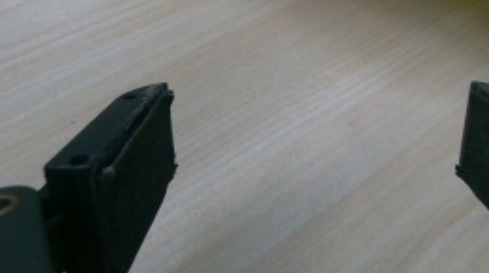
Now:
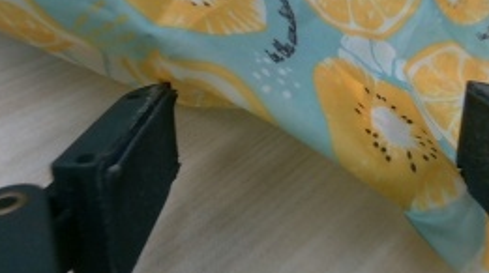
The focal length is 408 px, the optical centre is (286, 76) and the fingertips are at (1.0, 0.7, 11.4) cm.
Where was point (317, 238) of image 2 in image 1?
[464, 53]
